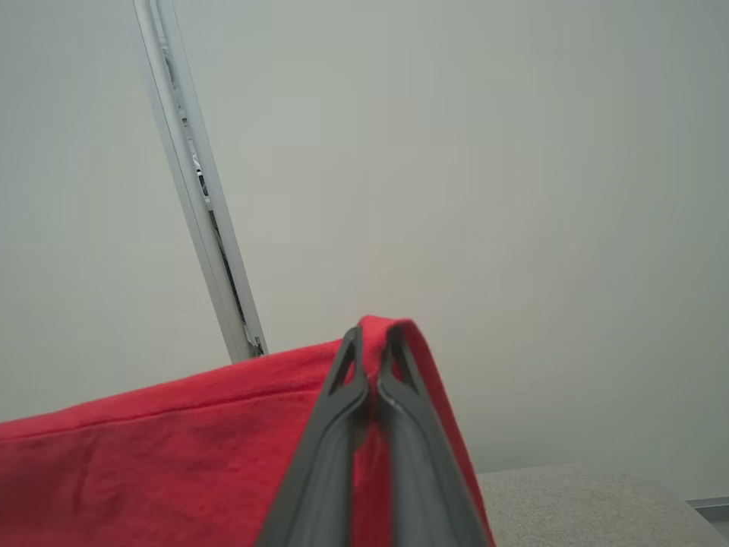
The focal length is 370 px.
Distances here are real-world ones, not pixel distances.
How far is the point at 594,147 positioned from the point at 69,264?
901mm

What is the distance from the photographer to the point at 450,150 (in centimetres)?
56.6

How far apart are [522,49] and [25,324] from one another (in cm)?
100.5

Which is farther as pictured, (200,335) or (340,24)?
(200,335)

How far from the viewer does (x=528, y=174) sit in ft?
1.806

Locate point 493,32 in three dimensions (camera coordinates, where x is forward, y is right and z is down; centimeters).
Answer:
(52.0, 17.4, -32.4)

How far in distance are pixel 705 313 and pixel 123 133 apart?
3.122ft

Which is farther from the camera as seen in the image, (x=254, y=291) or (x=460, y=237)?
(x=254, y=291)

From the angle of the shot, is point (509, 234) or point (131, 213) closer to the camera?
point (509, 234)

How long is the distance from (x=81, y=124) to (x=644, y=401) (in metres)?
1.029

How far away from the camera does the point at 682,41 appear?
48.3cm

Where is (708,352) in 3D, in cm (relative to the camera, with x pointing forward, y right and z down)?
(53.5, 51.8, 11.9)

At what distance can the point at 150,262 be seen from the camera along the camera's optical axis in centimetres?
67.1

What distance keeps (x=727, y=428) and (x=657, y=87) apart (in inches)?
20.71

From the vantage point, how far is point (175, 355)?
0.697m

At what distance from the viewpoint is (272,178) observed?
622mm

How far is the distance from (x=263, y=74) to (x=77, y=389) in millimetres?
709

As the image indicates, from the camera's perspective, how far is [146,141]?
0.632 m

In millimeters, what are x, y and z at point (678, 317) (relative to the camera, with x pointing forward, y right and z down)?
(536, 467, 64)

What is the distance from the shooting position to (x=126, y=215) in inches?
26.05

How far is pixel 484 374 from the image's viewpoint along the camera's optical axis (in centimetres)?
61.1
